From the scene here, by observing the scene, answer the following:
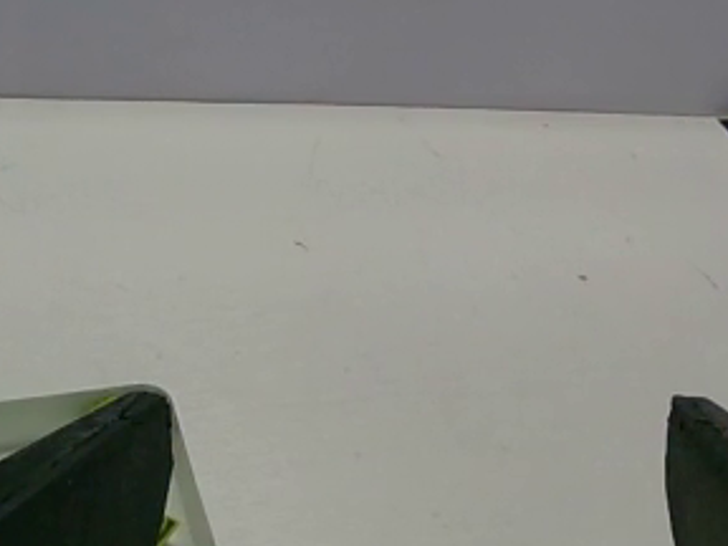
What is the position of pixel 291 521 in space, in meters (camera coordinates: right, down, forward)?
(-0.036, 0.127, 0.506)

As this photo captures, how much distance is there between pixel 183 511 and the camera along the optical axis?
497 millimetres

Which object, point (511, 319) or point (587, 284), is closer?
point (511, 319)

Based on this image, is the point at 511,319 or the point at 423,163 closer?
the point at 511,319

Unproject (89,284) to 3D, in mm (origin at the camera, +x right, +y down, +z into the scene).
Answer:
(-161, 7, 604)

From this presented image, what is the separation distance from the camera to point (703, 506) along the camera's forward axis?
122mm

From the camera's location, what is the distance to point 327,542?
1.644 ft

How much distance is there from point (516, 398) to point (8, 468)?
51.6 cm

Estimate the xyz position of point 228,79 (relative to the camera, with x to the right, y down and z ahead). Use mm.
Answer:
(-101, -146, 768)

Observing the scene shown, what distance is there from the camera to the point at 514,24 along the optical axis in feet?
2.666

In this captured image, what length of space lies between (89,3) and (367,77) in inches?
8.65

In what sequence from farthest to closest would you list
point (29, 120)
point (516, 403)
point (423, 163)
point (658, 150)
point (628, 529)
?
1. point (658, 150)
2. point (423, 163)
3. point (29, 120)
4. point (516, 403)
5. point (628, 529)

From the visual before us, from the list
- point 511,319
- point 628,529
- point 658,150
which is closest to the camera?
point 628,529

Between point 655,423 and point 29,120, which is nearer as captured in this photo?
point 655,423

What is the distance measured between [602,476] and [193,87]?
0.418 meters

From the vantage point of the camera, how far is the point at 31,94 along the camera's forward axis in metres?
0.726

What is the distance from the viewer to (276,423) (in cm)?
55.3

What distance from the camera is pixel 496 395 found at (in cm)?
60.6

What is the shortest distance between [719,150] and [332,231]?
1.398ft

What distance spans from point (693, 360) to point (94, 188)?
1.380 feet

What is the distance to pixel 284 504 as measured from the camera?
514mm

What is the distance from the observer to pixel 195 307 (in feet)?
1.996

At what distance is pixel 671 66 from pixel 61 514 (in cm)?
87.4
